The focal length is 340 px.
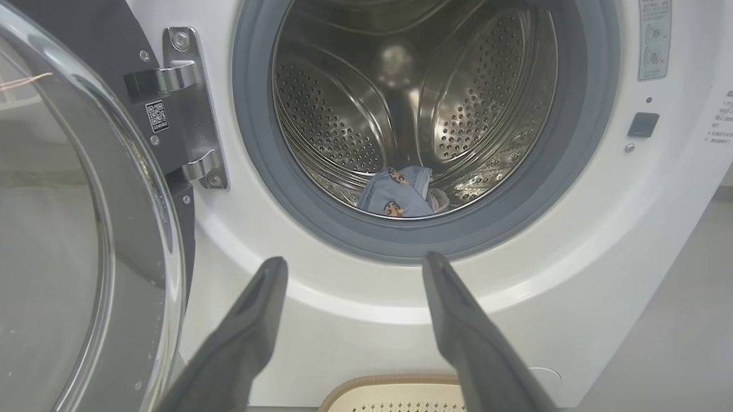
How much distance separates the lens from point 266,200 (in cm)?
35.1

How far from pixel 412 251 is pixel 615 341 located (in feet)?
1.011

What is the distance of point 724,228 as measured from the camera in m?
1.064

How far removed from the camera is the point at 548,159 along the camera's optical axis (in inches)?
13.59

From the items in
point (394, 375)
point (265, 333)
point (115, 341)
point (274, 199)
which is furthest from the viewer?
point (394, 375)

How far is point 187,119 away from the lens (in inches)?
11.32

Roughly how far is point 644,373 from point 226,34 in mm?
836

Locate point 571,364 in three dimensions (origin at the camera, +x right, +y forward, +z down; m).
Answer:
(0.286, 0.454, 0.222)

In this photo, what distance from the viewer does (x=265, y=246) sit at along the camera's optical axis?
0.377 meters

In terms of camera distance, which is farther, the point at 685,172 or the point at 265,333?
the point at 685,172

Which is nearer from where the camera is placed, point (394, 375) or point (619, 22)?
point (619, 22)

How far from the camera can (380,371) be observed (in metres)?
0.456

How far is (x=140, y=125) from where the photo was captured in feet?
0.774

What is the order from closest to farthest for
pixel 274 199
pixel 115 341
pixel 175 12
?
pixel 115 341, pixel 175 12, pixel 274 199

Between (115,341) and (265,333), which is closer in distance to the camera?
(265,333)

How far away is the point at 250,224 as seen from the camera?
1.190 ft

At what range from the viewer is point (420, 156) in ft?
2.144

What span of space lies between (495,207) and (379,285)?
16.1cm

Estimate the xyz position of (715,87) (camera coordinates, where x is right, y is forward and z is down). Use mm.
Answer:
(293, 278, -100)

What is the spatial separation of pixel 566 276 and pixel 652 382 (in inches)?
16.96

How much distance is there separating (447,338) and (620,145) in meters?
0.342

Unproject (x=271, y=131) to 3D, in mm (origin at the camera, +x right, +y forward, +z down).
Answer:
(-86, 317, -68)

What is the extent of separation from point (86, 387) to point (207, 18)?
27.7 cm
